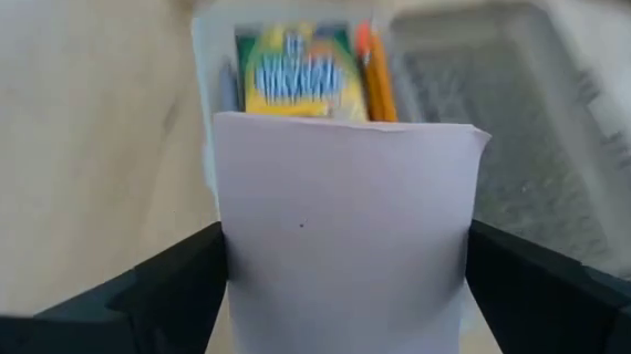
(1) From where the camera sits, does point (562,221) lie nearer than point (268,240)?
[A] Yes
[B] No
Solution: B
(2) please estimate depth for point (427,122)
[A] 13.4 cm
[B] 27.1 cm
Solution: B
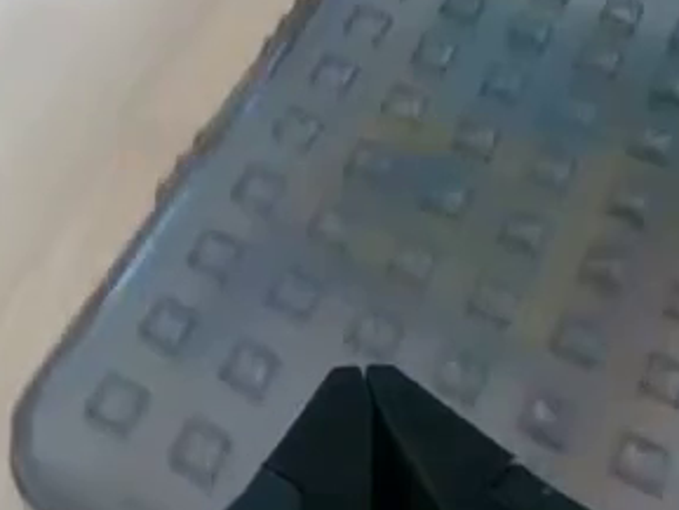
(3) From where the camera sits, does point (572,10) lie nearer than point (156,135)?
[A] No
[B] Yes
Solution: B
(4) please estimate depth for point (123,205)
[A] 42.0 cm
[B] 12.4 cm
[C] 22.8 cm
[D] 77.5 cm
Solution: C
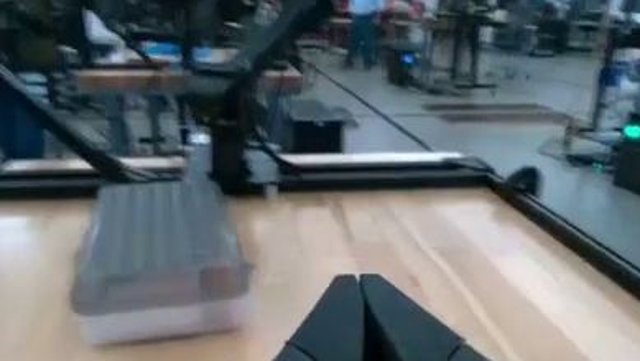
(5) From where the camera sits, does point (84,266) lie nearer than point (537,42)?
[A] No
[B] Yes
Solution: B
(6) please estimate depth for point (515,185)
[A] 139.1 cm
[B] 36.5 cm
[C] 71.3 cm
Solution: C
